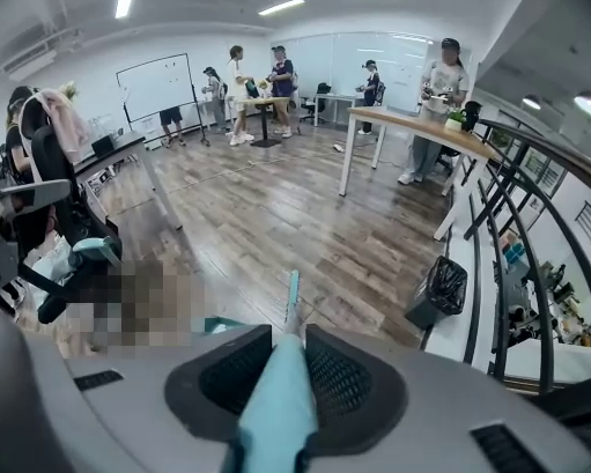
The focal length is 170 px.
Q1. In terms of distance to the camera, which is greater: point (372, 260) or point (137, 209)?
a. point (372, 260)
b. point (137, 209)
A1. b

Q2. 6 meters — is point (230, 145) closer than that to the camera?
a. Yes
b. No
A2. a

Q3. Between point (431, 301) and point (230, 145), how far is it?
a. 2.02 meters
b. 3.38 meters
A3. b

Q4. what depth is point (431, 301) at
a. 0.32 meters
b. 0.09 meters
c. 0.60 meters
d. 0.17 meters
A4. c

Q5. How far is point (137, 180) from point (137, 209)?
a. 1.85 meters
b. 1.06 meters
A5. b

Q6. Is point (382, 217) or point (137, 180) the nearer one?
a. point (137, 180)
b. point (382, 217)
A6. b

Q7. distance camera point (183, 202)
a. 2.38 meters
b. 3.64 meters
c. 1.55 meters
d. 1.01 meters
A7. c

